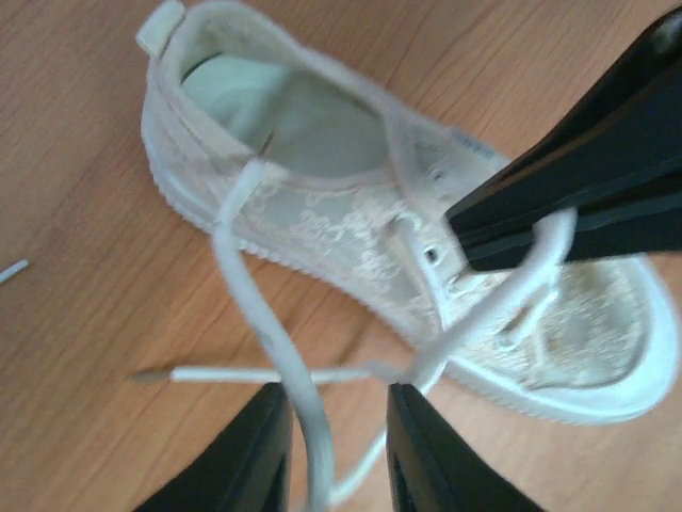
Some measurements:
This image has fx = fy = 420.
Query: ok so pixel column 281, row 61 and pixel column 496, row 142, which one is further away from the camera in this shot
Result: Pixel column 496, row 142, it's more distant.
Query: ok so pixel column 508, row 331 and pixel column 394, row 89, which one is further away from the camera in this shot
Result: Pixel column 394, row 89, it's more distant.
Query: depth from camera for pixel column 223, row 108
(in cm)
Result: About 15.5 centimetres from the camera.
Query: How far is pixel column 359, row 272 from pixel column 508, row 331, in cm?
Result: About 6.3 centimetres.
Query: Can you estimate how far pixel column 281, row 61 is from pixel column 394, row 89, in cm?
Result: Approximately 9.4 centimetres.
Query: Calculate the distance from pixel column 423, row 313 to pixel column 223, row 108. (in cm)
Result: Straight line: 10.6 centimetres.
